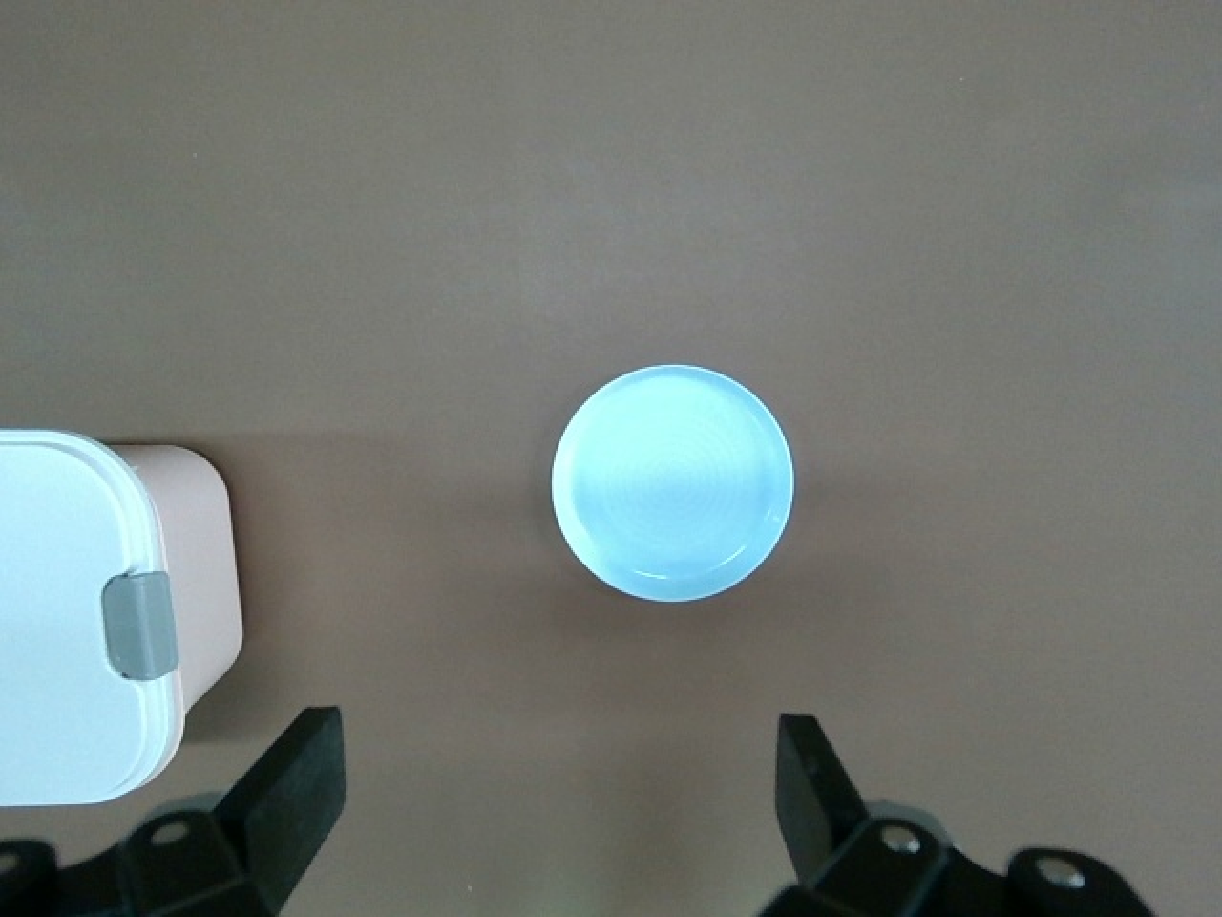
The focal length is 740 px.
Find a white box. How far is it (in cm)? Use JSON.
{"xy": [77, 612], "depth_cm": 43.8}
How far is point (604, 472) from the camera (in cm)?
57.8
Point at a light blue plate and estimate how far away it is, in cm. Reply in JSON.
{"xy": [673, 482], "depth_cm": 57.9}
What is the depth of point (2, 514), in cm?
43.0
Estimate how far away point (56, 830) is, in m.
0.635
